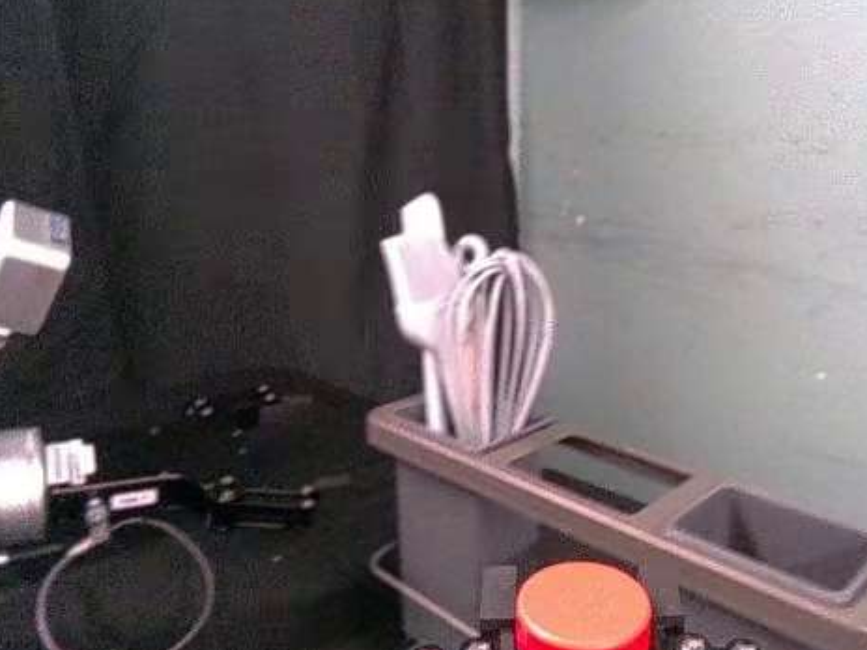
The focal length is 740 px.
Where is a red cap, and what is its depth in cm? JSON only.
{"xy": [583, 628], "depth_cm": 13.3}
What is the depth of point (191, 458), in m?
0.404
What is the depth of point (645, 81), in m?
0.831
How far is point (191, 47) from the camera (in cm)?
75.5
